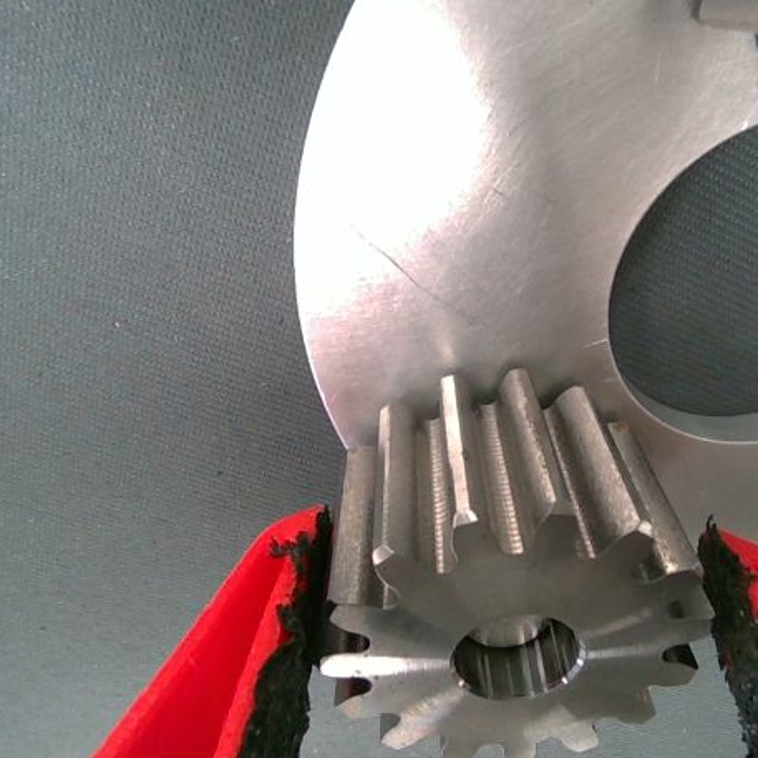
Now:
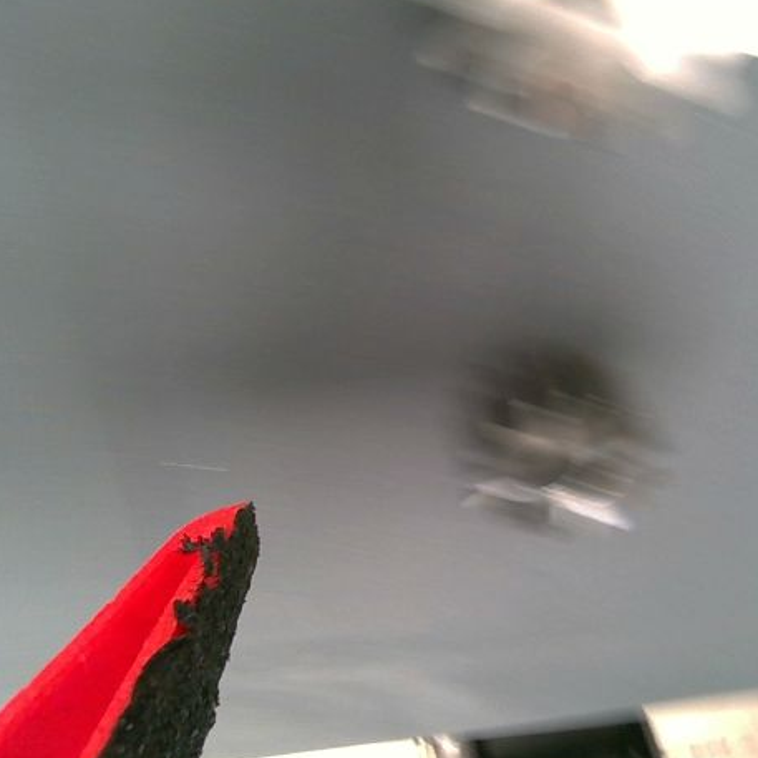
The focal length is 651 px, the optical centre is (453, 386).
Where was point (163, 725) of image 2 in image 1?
on the gripper
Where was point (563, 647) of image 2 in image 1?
out of view
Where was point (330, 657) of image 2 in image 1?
out of view
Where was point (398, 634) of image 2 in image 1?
out of view
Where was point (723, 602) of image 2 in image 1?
out of view
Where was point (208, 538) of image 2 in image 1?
on the gripper
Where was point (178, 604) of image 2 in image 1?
on the gripper
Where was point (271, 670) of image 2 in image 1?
out of view
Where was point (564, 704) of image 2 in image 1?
out of view
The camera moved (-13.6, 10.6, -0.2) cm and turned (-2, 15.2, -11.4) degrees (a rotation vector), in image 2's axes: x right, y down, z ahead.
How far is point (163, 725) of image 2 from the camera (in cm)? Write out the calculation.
Match in image 1: it moves with the camera, so can't triangulate
Estimated depth ≈ 6.6 cm
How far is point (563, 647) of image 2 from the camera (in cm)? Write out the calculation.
Match in image 1: out of view, so can't triangulate
Estimated depth ≈ 23.7 cm
